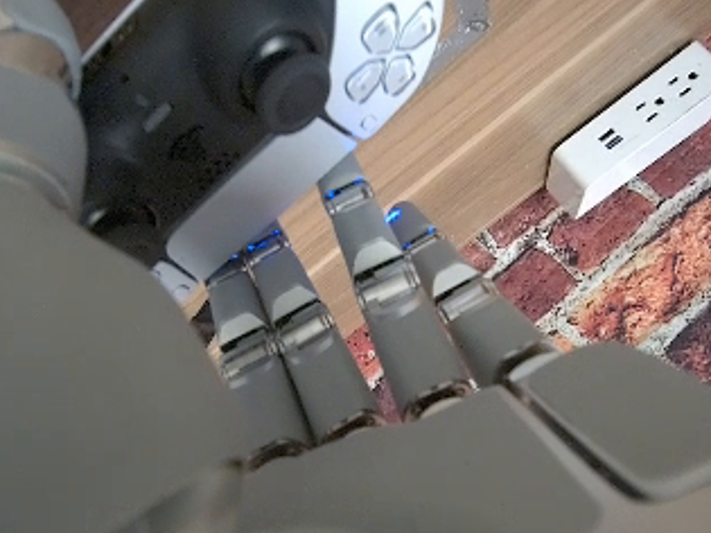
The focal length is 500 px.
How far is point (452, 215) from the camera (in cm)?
43.2
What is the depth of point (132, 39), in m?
0.100
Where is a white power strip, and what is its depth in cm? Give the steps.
Position in the image: (666, 105)
Edge pixels: (616, 100), (660, 157)
Span in pixels = √((660 - 616)² + (157 - 100)²) = 72 px
True span ≈ 6.4 cm
Distance from the camera = focal length · true span / span in pixels = 500 · 6.4 / 72 = 44.4 cm
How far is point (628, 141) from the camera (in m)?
0.414
